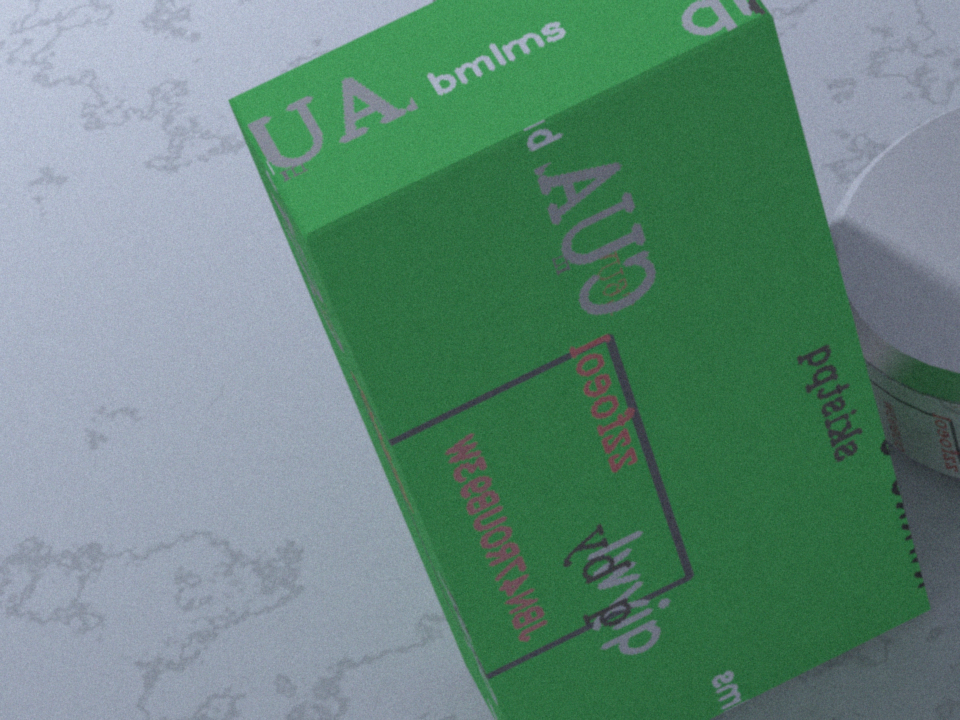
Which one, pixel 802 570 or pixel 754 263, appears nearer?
pixel 754 263

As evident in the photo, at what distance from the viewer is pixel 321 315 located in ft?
2.337

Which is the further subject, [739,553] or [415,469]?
[739,553]

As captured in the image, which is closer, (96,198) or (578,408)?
(578,408)

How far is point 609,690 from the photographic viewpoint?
2.497 feet

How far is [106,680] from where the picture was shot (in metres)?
0.824

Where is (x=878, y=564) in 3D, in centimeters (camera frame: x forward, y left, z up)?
(76.7, -7.7, -4.0)

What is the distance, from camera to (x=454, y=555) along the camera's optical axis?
0.718m

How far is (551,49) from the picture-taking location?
66.7cm

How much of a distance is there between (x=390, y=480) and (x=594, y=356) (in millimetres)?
67

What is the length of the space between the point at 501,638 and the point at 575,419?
0.054 m

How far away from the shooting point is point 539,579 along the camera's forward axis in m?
0.732

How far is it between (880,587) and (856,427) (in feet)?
0.156

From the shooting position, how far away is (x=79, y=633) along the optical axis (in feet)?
2.737

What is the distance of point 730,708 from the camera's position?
77.9 centimetres

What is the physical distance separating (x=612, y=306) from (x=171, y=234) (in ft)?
0.768

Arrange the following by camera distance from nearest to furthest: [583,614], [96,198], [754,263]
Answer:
1. [754,263]
2. [583,614]
3. [96,198]

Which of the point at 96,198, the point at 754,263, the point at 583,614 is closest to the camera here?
the point at 754,263

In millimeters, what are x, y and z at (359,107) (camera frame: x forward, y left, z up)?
(669, 20, 43)

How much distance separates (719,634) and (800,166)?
4.56 inches

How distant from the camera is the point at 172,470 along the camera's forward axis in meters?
0.858

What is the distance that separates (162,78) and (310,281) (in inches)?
9.99

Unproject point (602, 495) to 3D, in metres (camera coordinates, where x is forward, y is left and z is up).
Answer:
(0.723, -0.022, -0.025)
